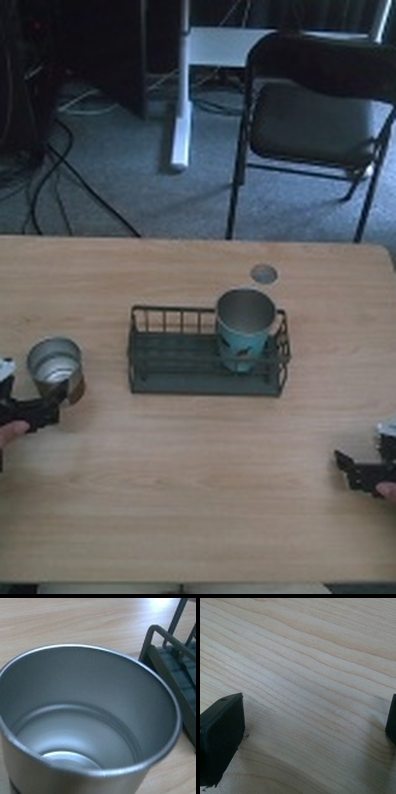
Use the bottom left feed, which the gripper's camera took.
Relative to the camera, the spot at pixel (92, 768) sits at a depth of 17.6 centimetres.
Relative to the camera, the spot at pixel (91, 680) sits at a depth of 14.9 centimetres.
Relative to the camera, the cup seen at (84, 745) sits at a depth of 17.7 centimetres.
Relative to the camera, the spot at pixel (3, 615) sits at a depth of 32.4 centimetres.
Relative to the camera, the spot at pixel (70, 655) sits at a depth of 13.9 centimetres.
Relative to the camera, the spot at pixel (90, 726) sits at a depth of 16.8 centimetres.
